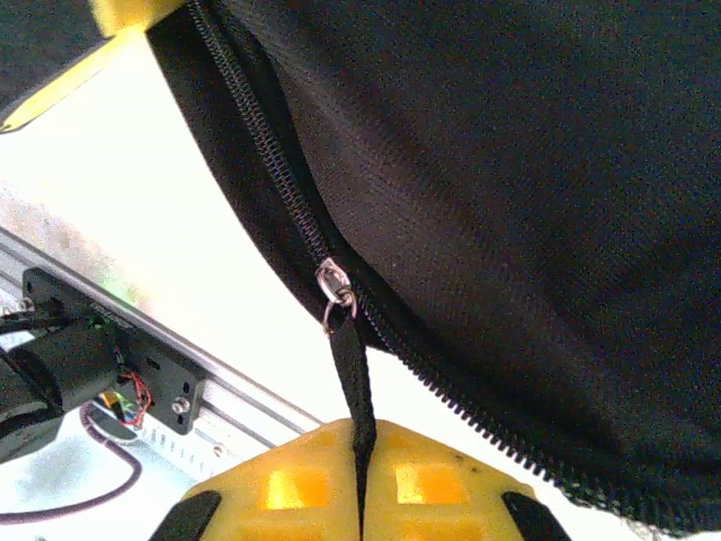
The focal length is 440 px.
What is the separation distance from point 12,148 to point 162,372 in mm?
222

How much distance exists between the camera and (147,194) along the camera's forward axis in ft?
1.04

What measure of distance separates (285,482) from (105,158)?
1.082 feet

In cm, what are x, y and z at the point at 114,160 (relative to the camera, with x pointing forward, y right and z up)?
(32.1, -18.0, 8.4)

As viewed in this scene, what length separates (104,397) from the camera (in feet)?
1.32

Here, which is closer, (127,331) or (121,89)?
(121,89)

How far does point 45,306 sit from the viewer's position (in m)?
0.39

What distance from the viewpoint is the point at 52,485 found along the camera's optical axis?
1.552ft

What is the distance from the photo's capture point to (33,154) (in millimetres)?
352

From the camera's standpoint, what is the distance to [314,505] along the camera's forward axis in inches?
2.85

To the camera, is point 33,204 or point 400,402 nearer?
point 400,402

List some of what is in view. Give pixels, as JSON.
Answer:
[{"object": "metal zipper slider", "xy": [336, 280]}, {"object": "zipper teeth", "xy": [278, 166]}, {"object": "black pull strap", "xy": [353, 367]}]

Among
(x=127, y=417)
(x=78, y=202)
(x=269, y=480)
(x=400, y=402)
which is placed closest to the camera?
(x=269, y=480)

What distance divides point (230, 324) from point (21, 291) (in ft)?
0.81

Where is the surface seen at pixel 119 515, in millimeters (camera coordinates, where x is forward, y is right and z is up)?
(467, -257, -256)

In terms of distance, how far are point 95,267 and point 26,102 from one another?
304 mm

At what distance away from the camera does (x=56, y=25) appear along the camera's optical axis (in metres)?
0.10

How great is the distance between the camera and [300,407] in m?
0.32
